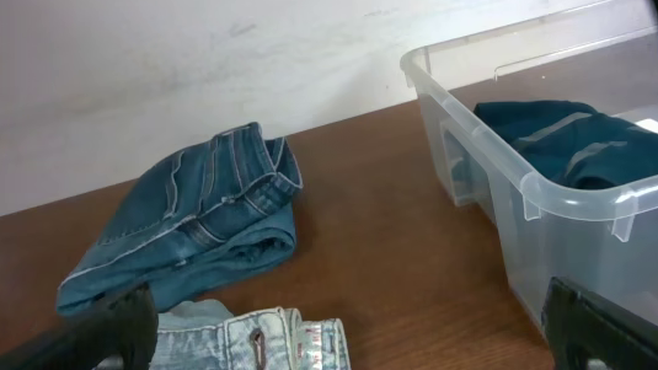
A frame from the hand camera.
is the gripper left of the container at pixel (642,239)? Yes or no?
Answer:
Yes
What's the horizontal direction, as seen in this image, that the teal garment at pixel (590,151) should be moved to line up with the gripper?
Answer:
Left
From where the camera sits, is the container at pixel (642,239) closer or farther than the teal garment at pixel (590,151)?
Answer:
Closer
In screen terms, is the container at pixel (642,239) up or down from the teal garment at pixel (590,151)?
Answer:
Down
